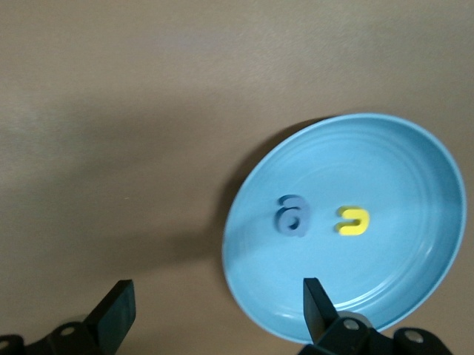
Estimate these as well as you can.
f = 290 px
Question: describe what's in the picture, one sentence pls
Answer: A light blue plate with a yellow and a darker blue character-shaped piece on it sits on a brownish surface, with black gripper fingers at the bottom edge.

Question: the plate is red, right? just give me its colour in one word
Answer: Blue

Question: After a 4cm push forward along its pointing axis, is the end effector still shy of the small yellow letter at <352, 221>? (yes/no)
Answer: yes

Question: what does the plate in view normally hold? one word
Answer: Food

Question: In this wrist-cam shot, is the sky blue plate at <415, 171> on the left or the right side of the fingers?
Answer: right

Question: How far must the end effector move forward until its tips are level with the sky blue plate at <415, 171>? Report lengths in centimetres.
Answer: 7.2cm

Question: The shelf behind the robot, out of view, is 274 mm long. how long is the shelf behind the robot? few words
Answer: 274 mm long

